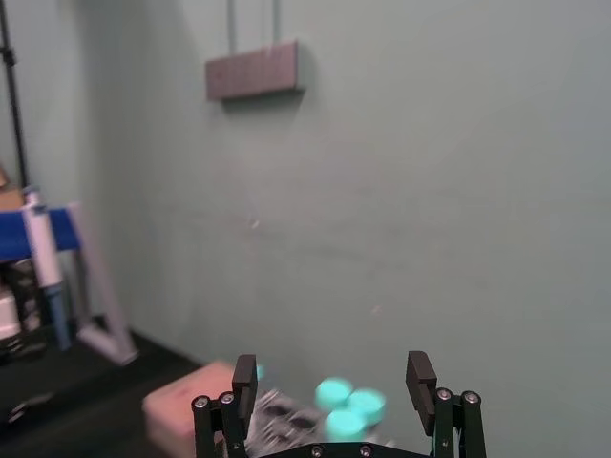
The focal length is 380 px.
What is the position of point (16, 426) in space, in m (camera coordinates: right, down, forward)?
(-0.379, 0.259, 0.492)

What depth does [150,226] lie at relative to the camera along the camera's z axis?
1170 mm

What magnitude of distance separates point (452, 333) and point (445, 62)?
1.518ft

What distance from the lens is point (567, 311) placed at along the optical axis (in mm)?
562

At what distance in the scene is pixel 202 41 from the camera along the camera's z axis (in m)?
0.91

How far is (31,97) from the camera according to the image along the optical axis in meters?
1.51

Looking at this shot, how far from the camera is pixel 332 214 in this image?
2.544ft

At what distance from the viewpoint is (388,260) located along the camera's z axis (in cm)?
71.9

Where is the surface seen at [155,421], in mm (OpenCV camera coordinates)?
(-182, 233, 454)

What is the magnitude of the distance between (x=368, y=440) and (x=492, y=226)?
408 mm

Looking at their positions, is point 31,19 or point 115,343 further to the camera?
point 31,19

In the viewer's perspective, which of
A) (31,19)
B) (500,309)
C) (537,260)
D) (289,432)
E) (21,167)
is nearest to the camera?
(289,432)

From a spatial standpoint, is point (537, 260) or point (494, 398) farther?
point (494, 398)

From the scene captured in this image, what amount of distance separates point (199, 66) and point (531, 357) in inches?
36.89

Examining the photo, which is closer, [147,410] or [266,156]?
[147,410]

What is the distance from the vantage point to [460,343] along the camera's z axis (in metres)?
0.66

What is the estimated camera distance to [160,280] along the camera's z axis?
3.876 feet

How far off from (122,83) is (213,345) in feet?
2.73

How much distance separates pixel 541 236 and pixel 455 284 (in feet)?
0.51

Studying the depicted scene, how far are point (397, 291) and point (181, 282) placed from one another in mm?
678

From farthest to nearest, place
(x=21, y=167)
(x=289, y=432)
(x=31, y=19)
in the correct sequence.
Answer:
1. (x=31, y=19)
2. (x=21, y=167)
3. (x=289, y=432)

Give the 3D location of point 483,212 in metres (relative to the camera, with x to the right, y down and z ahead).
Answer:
(0.290, -0.029, 0.608)

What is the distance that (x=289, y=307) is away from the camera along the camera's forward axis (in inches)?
34.75
